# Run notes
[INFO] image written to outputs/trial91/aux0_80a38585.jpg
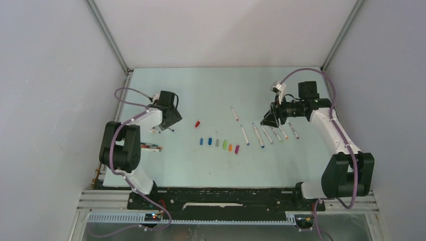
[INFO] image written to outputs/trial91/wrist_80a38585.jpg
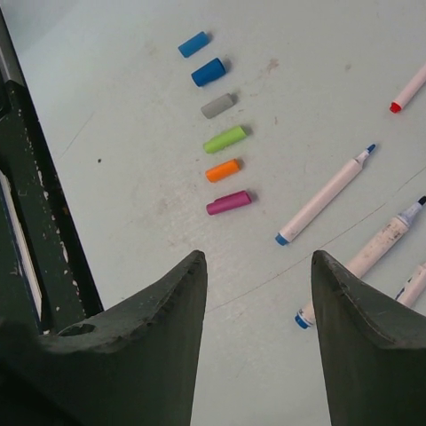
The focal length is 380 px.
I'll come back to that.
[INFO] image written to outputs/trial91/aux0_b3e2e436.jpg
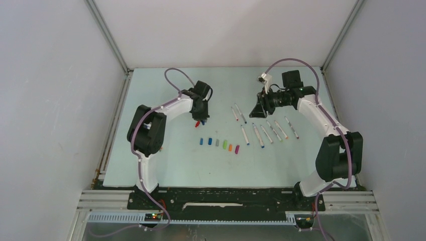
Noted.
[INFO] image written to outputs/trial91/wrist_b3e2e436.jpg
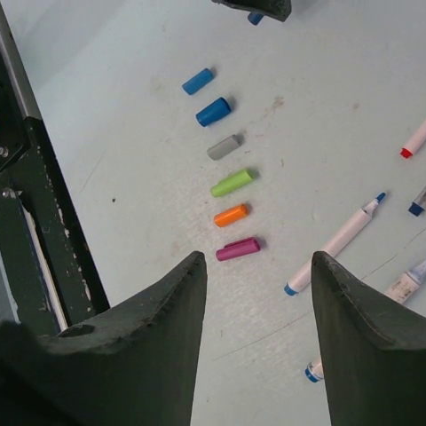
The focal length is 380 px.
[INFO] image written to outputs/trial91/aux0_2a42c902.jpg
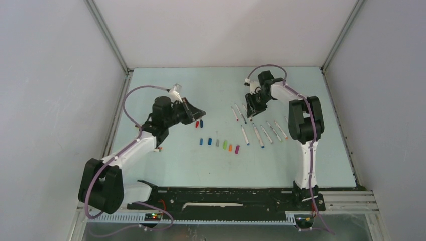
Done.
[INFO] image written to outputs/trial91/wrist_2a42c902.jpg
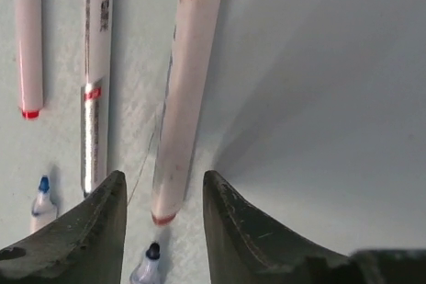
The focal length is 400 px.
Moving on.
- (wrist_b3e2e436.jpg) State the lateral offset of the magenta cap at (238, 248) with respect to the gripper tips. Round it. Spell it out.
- left: two centimetres
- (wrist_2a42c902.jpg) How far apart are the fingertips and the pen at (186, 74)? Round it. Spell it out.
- four centimetres
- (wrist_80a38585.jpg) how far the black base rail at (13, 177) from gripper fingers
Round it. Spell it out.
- forty-three centimetres
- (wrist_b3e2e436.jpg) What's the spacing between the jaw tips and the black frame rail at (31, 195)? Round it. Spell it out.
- forty-four centimetres
